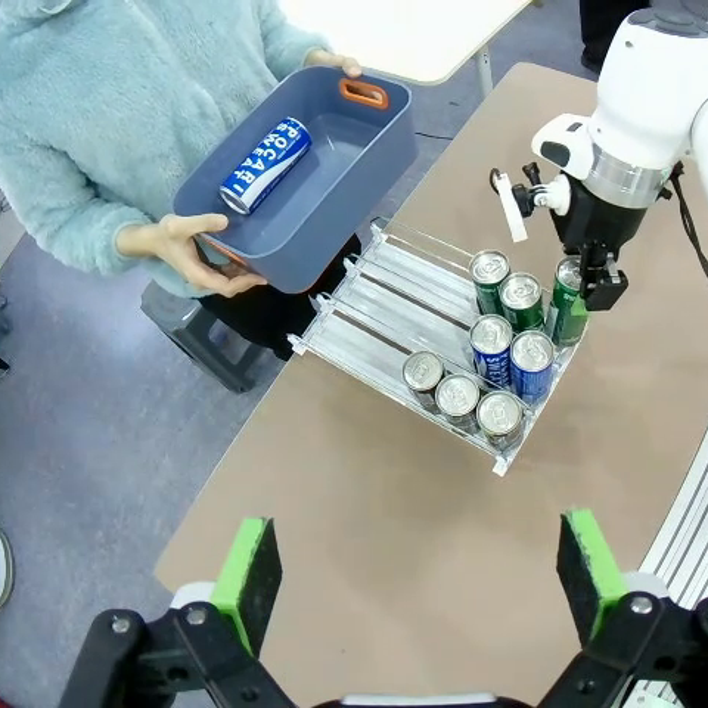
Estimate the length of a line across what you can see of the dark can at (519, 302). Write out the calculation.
Real size: about 4.8 cm
Endpoints: (502, 304), (542, 301)
Apparent size = sqrt((542 - 502)^2 + (304 - 301)^2) = 40 px
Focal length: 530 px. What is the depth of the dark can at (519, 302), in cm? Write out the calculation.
Depth = focal length * real size / apparent size = 530 * 4.8 / 40 = 63.6 cm
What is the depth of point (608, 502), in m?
0.655
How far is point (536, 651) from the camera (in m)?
0.601
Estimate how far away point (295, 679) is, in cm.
63.6
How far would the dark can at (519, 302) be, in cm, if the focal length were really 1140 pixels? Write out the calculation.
Depth = focal length * real size / apparent size = 1140 * 4.8 / 40 = 136.8 cm
